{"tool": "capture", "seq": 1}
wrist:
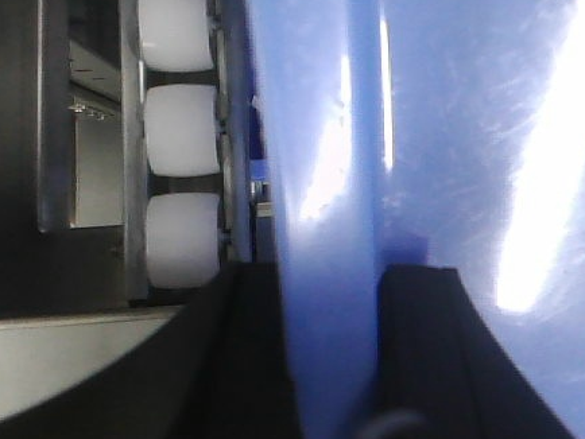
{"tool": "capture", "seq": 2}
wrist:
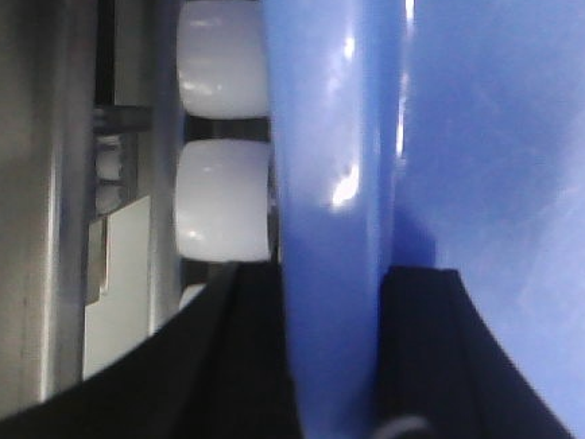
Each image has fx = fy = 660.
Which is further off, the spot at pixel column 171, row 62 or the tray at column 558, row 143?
the spot at pixel column 171, row 62
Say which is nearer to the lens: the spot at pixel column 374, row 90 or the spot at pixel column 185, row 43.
the spot at pixel column 374, row 90
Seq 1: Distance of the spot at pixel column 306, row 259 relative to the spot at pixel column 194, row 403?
24 millimeters
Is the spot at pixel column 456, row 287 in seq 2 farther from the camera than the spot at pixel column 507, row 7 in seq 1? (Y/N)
N
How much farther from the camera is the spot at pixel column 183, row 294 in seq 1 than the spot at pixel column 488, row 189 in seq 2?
86 millimeters
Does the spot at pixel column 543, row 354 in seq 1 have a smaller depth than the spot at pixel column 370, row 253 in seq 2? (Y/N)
N
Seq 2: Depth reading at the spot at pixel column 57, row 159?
148 millimeters
